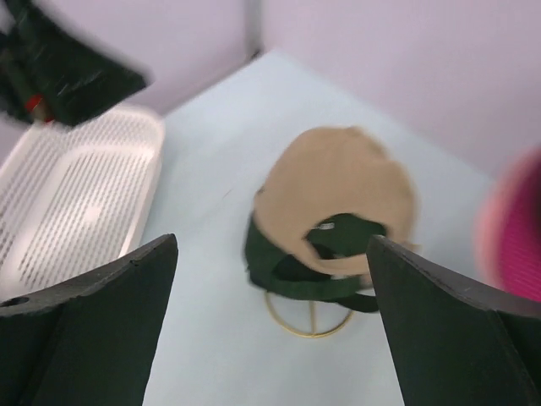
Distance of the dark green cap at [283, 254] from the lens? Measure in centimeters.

32.1 centimetres, roughly.

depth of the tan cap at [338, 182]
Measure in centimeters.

The depth is 31.7 centimetres.

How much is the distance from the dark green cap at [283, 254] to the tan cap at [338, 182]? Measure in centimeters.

About 8.7 centimetres.

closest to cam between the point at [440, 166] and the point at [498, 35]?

the point at [498, 35]

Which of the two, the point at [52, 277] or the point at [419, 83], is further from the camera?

The point at [419, 83] is deeper.

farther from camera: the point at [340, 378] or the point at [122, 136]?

The point at [122, 136] is further away.

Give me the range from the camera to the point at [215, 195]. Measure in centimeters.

Somewhere near 61.0 centimetres.

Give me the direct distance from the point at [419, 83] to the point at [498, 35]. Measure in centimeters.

roughly 15.0 centimetres

